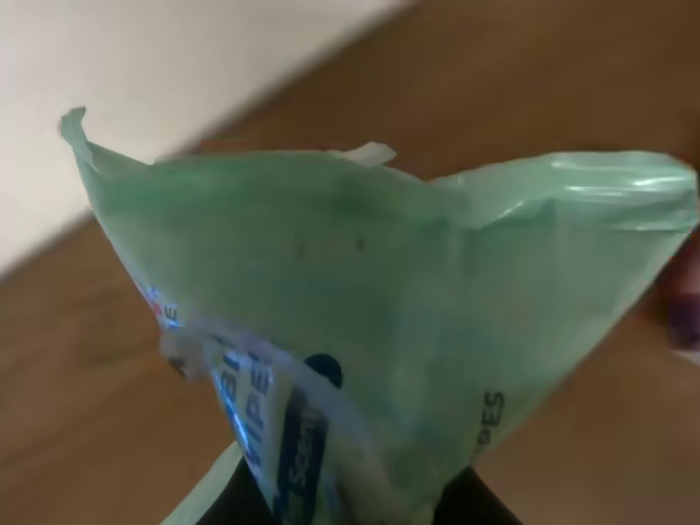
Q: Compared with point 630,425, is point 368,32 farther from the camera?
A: yes
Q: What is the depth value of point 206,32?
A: Close to 29.7 cm.
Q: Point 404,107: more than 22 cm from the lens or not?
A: yes
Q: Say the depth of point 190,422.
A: Approximately 30.6 cm.
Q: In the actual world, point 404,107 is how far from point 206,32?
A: Straight line: 14.1 cm.
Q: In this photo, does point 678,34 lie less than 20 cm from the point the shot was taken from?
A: no
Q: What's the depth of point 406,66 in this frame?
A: I'd say 34.6 cm.
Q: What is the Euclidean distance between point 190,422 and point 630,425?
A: Best guess: 27.1 cm.
